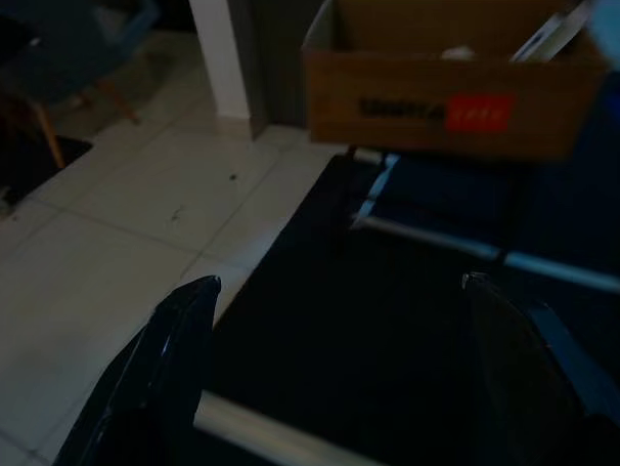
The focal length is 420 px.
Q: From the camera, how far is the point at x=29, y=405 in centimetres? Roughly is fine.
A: 82 cm.
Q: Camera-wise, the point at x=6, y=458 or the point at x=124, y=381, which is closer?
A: The point at x=124, y=381.
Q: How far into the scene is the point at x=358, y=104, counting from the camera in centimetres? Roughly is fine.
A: 65 cm.
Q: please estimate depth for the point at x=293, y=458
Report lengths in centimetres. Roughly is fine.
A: 69 cm.
